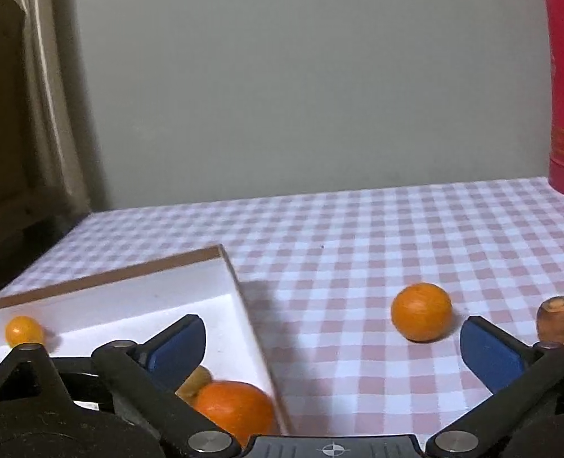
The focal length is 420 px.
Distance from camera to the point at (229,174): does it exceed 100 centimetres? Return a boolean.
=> False
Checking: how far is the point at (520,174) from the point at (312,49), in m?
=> ~0.333 metres
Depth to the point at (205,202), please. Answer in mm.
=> ~600 millimetres
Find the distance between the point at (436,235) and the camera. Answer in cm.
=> ~38.7 centimetres
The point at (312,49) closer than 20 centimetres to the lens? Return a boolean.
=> False
